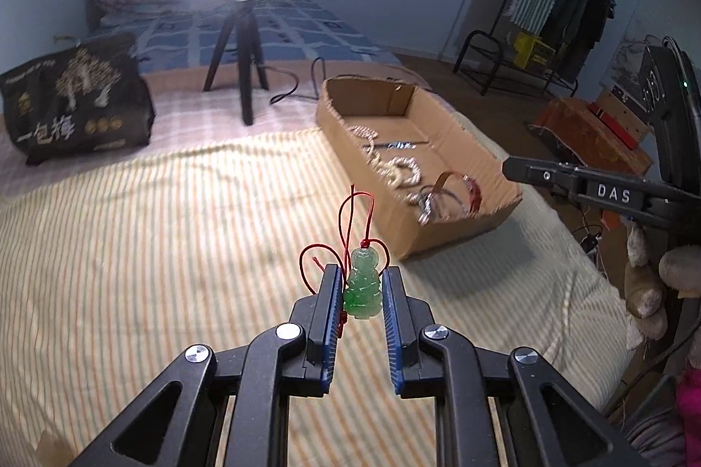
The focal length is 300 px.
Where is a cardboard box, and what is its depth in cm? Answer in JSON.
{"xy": [403, 112], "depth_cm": 48.2}
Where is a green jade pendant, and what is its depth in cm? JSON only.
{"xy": [363, 300], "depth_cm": 11.8}
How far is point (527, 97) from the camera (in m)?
2.111
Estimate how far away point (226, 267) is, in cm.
23.5
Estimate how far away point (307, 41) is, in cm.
74.0
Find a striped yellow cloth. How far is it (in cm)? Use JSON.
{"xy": [107, 269], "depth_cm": 19.1}
